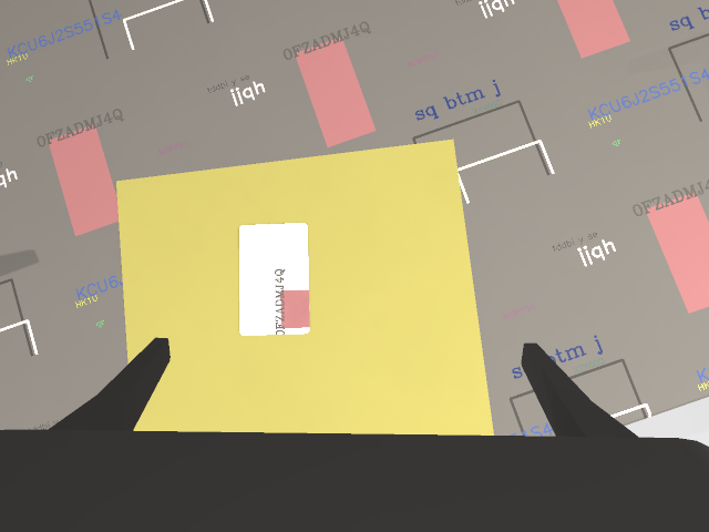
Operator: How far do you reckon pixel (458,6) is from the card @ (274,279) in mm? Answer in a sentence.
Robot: Taking depth into account, pixel (458,6) and the card @ (274,279) are 265 mm apart.
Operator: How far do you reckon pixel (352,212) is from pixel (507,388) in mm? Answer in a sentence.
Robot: From pixel (352,212) to pixel (507,388) it is 178 mm.
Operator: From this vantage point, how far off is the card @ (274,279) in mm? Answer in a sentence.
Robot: The estimated depth of the card @ (274,279) from the camera is 445 mm.
